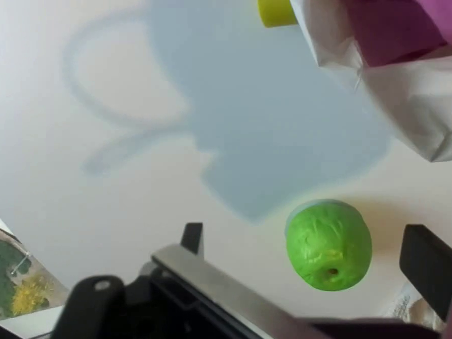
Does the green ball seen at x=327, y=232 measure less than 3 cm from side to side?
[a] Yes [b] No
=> [b] No
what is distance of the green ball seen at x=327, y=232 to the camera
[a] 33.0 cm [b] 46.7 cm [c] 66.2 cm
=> [a] 33.0 cm
